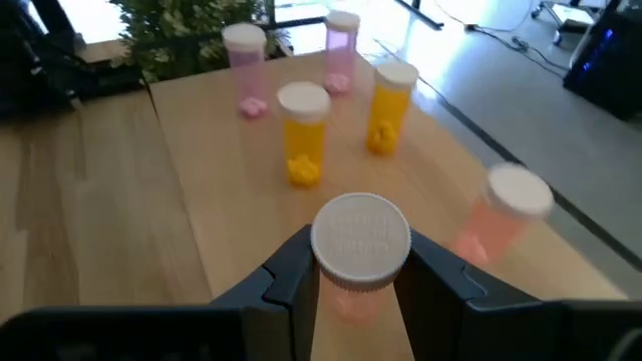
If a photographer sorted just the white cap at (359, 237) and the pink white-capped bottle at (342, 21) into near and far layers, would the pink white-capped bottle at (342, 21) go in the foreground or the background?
The background.
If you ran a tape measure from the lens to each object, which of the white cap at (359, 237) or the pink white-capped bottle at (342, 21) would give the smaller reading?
The white cap.
